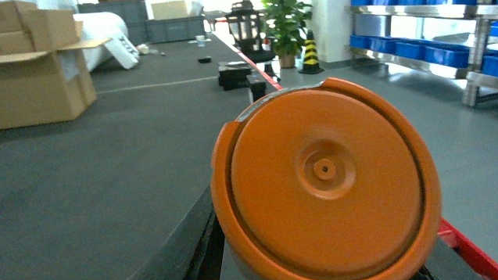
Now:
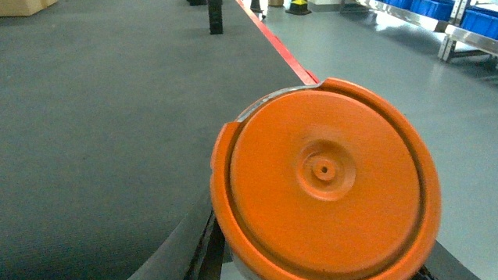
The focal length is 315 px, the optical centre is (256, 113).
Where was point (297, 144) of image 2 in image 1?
moved
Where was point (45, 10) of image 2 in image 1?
[87, 110]
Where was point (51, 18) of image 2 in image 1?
[94, 119]
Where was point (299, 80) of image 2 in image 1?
hidden
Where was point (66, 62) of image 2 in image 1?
[120, 175]
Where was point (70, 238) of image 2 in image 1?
out of view
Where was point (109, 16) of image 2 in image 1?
[149, 112]
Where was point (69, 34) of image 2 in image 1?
[116, 137]
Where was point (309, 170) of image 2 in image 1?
moved
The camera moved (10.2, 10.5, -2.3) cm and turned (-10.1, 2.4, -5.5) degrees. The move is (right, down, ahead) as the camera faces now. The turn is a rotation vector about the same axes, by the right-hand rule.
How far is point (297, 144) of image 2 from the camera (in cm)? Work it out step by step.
Same point in image 1: it moved, so can't triangulate
Depth by eye ≈ 6.8 cm
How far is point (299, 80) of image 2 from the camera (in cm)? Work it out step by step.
Same point in image 1: hidden, so can't triangulate
Depth by eye ≈ 68.6 cm
